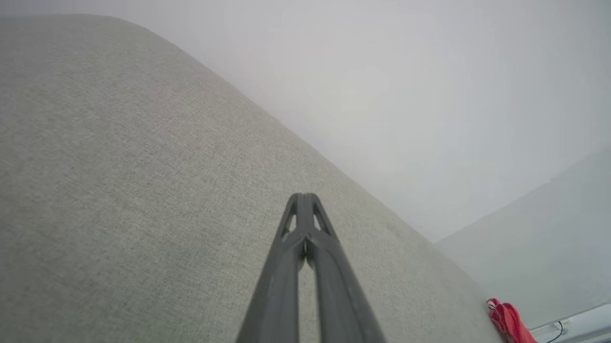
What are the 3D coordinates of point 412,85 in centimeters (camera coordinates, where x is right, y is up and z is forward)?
(25.3, 18.1, 53.8)

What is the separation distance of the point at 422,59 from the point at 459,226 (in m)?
0.58

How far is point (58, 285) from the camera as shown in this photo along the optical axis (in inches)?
4.79

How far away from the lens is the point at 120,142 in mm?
199

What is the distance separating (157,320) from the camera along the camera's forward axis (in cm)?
13.9

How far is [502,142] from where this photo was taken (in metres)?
0.60

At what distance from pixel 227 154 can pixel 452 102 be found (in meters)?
0.54

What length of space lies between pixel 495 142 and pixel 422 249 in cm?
39.2

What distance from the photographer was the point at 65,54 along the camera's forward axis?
234 millimetres

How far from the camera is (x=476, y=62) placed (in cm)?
49.6

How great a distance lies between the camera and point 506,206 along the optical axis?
71.9 cm

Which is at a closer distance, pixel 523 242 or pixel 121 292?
pixel 121 292

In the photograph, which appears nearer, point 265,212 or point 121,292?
point 121,292

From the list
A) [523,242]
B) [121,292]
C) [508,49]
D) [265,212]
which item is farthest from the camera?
[523,242]

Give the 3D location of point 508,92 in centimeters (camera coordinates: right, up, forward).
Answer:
(47.4, 16.3, 52.5)

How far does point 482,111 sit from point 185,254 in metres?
0.68

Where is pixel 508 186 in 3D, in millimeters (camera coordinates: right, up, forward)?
(608, -71, 676)

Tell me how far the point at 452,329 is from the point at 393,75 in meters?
0.48

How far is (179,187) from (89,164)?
6.5 cm

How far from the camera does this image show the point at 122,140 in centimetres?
20.2

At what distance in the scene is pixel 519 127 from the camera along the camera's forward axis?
574mm

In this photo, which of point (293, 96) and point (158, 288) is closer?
point (158, 288)

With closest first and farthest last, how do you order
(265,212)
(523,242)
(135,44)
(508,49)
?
(265,212)
(135,44)
(508,49)
(523,242)
